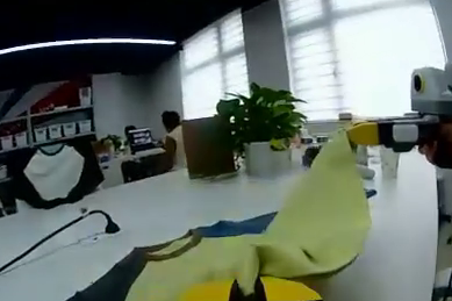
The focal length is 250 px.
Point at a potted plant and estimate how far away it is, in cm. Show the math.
Pixel: (260, 122)
Endpoints: (250, 92), (287, 167)
Size in the image = sqrt((287 - 250)^2 + (167 - 92)^2) = 84 px
True size ≈ 34.2 cm
Distance = focal length * true size / size in the image = 250 * 34.2 / 84 = 101.8 cm
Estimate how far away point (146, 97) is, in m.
5.083
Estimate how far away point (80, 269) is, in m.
0.328
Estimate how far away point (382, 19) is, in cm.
178.5
